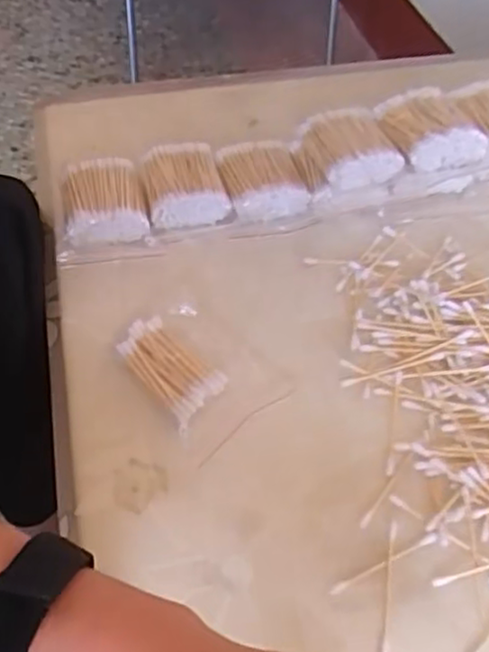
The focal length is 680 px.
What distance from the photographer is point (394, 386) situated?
1.455 feet

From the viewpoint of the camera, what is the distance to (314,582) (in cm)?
37.2

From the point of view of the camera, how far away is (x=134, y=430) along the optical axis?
0.411 meters

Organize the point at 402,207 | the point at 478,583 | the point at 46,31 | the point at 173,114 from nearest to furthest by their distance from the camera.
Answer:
1. the point at 478,583
2. the point at 402,207
3. the point at 173,114
4. the point at 46,31

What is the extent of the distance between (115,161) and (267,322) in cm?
17.9

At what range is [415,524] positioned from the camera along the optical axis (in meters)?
0.393

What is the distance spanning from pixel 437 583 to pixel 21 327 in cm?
30.9

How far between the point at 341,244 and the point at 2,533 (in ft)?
1.095

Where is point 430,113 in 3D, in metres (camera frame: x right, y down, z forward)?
(0.146, -0.167, 0.537)

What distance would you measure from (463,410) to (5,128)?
1083 millimetres

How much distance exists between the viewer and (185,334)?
43.3 cm

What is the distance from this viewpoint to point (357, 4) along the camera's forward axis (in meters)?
1.324

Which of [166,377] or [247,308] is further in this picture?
[247,308]

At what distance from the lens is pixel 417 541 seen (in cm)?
38.9

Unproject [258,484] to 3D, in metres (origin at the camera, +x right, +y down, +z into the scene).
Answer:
(0.007, 0.088, 0.395)

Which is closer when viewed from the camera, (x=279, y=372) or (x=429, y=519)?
(x=429, y=519)

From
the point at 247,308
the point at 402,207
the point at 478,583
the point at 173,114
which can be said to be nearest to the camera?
the point at 478,583

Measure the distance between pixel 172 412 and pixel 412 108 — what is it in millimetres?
313

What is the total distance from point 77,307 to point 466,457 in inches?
10.28

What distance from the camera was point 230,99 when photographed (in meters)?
0.631

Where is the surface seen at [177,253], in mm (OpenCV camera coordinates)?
(-49, -54, 495)

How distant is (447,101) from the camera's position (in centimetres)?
55.1

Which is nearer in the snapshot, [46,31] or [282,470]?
[282,470]
